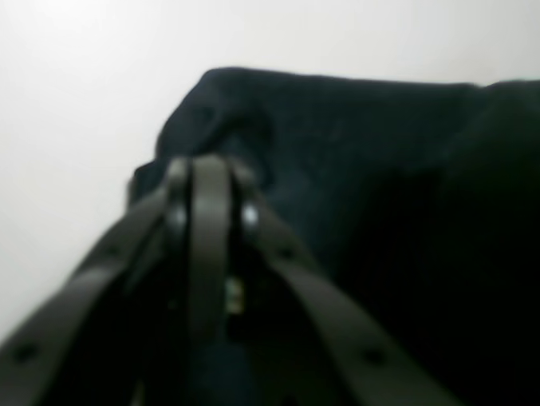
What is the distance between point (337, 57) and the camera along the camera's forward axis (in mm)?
195

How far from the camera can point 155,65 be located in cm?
15.5

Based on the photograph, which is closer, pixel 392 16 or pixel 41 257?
pixel 41 257

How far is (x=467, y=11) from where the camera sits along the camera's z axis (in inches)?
9.00

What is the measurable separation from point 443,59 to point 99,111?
0.166 meters

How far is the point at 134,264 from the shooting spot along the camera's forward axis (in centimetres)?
8.1

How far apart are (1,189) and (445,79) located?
0.204m

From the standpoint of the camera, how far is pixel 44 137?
13.9cm

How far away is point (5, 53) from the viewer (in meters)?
0.130

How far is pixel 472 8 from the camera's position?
230 millimetres

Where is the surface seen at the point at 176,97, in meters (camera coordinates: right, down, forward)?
(-0.035, -0.039, 0.160)

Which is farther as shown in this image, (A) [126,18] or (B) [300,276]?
(A) [126,18]

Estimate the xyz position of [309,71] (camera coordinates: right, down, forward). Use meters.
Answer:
(0.015, -0.055, 0.188)

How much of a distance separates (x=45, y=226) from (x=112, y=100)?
5.1 cm

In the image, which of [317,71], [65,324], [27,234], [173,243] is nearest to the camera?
[65,324]

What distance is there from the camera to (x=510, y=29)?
0.803 feet

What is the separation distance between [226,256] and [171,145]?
0.071 metres

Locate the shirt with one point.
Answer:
(440, 193)
